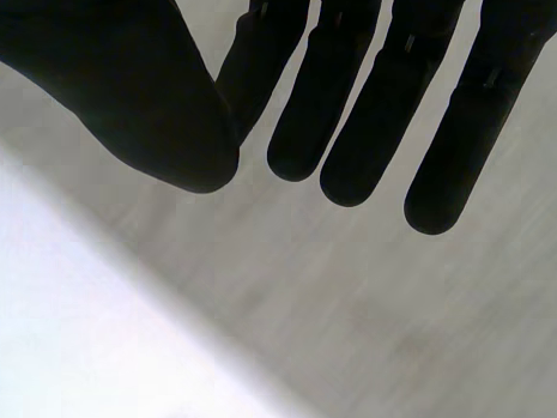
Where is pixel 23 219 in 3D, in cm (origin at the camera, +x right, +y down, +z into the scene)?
(-30.6, 1.3, 56.9)

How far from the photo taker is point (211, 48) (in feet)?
2.042

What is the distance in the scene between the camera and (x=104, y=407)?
1.396 ft

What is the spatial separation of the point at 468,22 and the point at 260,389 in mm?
498

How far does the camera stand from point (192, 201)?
62.6 cm

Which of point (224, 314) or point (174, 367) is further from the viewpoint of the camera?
point (224, 314)

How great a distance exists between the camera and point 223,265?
0.614 m

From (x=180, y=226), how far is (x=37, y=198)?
20.1 centimetres

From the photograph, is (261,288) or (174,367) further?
(261,288)

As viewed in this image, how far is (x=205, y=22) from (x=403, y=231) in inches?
14.61

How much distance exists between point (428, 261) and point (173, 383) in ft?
1.023

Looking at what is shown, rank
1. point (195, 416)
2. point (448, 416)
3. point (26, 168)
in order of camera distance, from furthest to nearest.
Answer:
point (26, 168)
point (448, 416)
point (195, 416)

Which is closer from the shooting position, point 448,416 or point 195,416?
point 195,416

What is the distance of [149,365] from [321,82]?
1.353 feet

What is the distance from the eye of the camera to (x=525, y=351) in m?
0.516

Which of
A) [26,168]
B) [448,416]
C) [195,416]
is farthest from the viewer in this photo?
[26,168]

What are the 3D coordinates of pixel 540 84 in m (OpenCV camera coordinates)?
(0.291, -0.138, 0.516)

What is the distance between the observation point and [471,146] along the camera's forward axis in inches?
4.84

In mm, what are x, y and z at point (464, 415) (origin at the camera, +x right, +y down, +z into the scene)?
(215, 238, 533)

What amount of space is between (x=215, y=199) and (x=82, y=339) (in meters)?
0.242

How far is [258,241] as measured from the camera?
60.2 cm

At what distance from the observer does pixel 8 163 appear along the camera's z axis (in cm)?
68.6

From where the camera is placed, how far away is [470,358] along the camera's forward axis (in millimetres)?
532
